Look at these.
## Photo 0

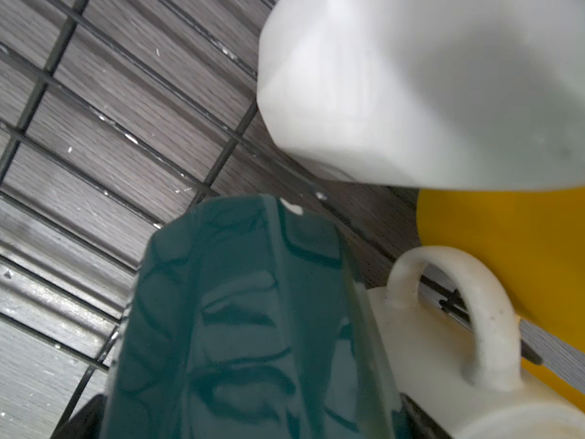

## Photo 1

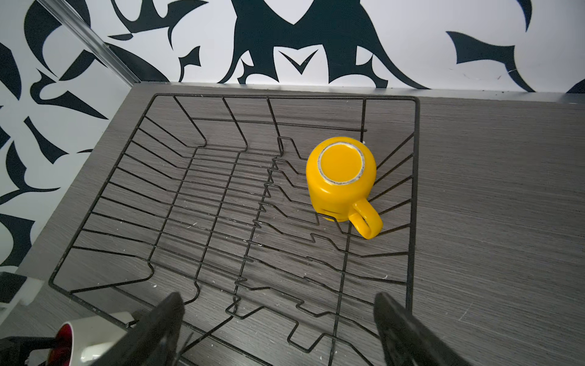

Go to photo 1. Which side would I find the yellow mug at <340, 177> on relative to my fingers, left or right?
Right
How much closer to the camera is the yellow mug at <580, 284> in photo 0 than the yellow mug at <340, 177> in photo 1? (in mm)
135 mm
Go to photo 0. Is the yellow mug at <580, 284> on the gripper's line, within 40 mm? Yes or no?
No
